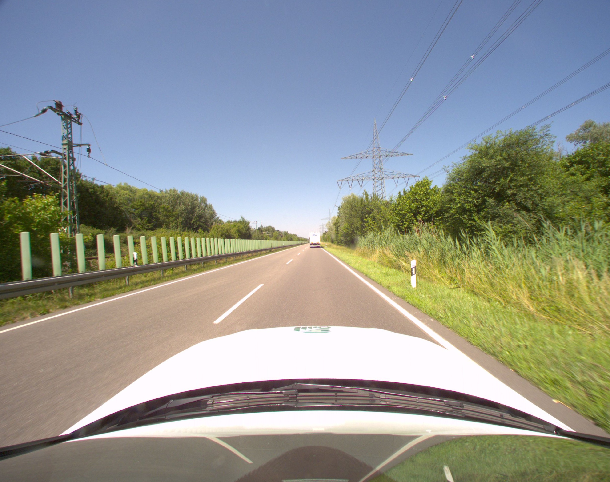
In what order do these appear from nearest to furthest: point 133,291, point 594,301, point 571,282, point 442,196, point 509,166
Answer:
1. point 594,301
2. point 571,282
3. point 133,291
4. point 509,166
5. point 442,196

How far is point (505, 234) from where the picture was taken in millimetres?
8331

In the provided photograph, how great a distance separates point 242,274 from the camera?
11189 millimetres

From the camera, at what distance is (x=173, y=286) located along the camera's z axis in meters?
8.62

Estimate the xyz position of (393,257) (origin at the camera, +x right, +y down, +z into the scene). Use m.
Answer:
(3.97, 0.81, 10.81)

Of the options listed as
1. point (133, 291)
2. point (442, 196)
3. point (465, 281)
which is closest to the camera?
point (465, 281)

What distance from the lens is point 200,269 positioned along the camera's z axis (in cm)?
1331

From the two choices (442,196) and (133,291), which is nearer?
(133,291)

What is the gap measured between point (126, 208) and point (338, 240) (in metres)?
52.8

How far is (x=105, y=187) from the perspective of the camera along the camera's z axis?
56029mm

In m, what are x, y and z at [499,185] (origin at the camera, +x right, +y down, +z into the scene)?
(7.00, -1.96, 8.41)

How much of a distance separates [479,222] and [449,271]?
2.63 m

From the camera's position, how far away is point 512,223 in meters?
8.38

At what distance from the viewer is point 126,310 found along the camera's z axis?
17.9 ft

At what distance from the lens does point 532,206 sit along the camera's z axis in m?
8.85

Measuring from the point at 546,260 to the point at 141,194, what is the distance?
74585mm

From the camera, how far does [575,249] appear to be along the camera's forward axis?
551 centimetres

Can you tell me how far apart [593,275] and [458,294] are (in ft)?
8.05

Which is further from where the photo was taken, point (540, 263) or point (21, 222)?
point (21, 222)

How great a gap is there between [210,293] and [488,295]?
24.8 ft

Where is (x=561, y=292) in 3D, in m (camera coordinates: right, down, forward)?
(4.93, 1.02, 4.46)

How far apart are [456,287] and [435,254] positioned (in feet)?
7.25

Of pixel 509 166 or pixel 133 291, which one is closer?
pixel 133 291
